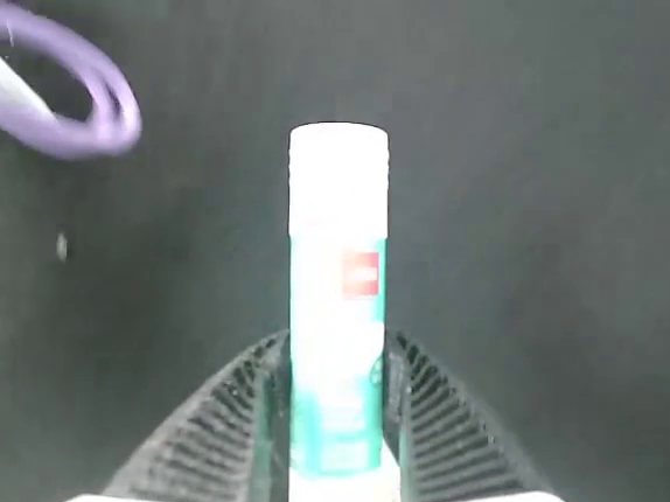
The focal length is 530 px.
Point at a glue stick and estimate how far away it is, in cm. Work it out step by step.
Position in the image: (339, 158)
Endpoints: (291, 332), (383, 332)
Size in the image = 383 − 291 = 92 px
Real size ≈ 2.2 cm
Distance = focal length × real size ÷ size in the image = 530 × 2.2 ÷ 92 = 12.7 cm
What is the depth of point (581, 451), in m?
0.243
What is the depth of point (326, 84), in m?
0.264
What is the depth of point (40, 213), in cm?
25.9
